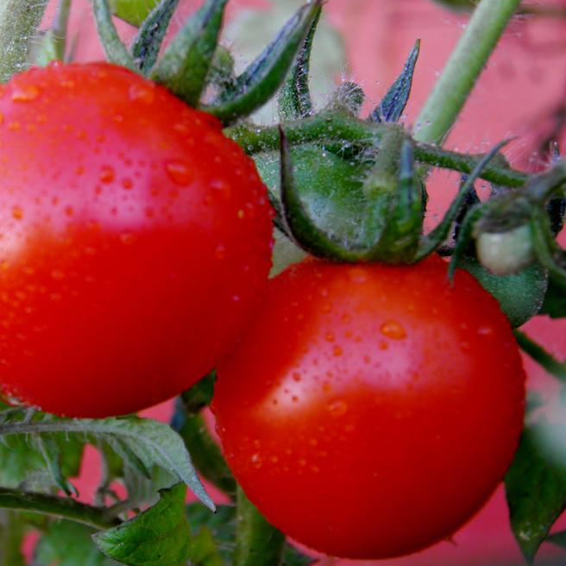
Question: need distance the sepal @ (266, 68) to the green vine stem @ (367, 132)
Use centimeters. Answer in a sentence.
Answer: In the real scene, the sepal @ (266, 68) and the green vine stem @ (367, 132) are separated by 1.6 cm, point to point.

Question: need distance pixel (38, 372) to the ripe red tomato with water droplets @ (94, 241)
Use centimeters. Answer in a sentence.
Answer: In the real scene, pixel (38, 372) and the ripe red tomato with water droplets @ (94, 241) are separated by 1.3 cm, point to point.

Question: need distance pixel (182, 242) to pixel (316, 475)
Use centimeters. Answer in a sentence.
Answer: In the real scene, pixel (182, 242) and pixel (316, 475) are separated by 2.8 cm, point to point.

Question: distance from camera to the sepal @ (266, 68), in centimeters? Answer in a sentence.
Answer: The sepal @ (266, 68) is at a depth of 10.1 cm.

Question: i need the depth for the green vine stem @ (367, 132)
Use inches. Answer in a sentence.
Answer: In this image, the depth of the green vine stem @ (367, 132) is roughly 4.4 in.

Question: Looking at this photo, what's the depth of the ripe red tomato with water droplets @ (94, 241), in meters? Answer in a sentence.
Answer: The camera is separated from the ripe red tomato with water droplets @ (94, 241) by 0.094 m.

